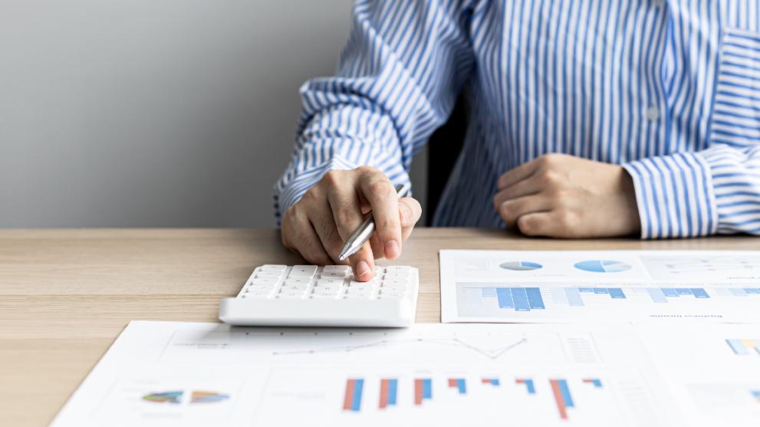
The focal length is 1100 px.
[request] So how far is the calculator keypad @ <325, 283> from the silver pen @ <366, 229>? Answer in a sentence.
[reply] From the calculator keypad @ <325, 283> to the silver pen @ <366, 229> it is 6.7 cm.
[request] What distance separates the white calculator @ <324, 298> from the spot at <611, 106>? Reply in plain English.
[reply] Straight-line distance, the white calculator @ <324, 298> to the spot at <611, 106>: 54.7 cm.
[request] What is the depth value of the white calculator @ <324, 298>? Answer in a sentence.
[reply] The distance between the lens and the white calculator @ <324, 298> is 82.7 cm.
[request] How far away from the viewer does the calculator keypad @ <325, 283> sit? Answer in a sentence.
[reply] The z-distance from the camera to the calculator keypad @ <325, 283> is 87.4 cm.
